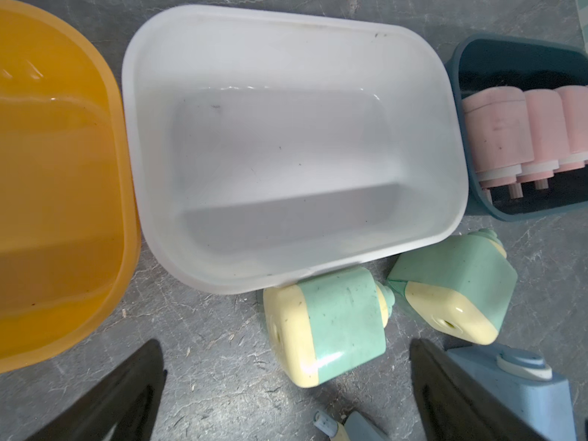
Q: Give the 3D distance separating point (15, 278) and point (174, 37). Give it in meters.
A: approx 0.176m
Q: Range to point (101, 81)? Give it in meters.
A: Roughly 0.132m from the viewpoint.
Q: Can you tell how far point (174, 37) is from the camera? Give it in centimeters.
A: About 14.9cm.
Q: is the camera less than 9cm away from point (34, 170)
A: No
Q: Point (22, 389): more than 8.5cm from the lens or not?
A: Yes
